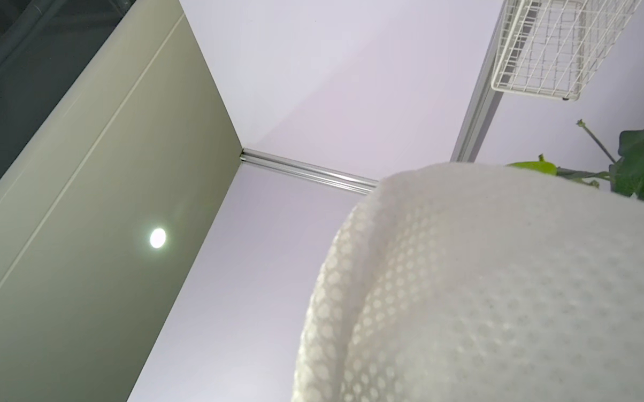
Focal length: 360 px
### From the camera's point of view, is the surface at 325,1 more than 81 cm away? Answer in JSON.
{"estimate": false}

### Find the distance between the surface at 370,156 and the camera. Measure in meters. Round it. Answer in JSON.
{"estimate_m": 0.85}

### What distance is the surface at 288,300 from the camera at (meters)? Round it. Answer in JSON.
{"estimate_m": 0.82}

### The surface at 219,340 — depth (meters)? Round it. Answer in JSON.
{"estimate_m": 0.79}

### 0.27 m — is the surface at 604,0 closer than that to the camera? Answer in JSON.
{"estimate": false}

